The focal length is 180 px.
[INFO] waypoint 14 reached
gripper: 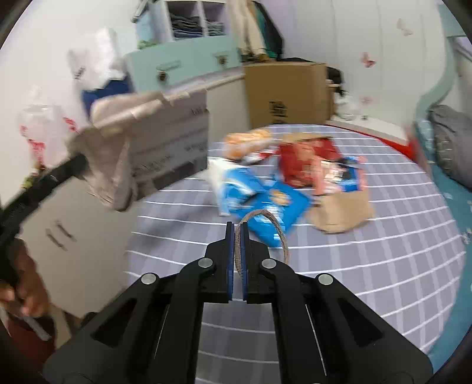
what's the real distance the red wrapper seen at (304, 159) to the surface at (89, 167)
0.275 meters.
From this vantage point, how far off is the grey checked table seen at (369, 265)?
0.153 meters.
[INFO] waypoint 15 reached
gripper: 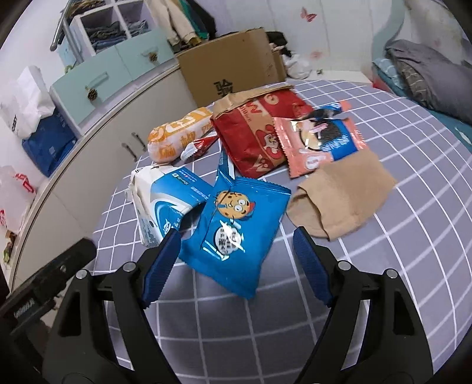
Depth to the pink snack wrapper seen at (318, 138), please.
0.157 meters.
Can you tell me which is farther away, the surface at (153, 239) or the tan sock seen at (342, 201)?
The surface at (153, 239).
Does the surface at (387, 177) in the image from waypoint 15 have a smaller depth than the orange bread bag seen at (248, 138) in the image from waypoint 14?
Yes.
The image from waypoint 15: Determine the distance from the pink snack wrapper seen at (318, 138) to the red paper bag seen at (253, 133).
0.063 meters.
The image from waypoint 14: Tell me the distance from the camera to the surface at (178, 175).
0.201 meters.
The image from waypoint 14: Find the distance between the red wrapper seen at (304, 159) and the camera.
0.263 meters.
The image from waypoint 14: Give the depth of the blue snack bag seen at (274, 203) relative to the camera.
0.228 meters.
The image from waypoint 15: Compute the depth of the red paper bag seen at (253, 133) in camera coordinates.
0.166 meters.
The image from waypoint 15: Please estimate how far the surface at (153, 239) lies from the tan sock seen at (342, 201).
0.169 meters.
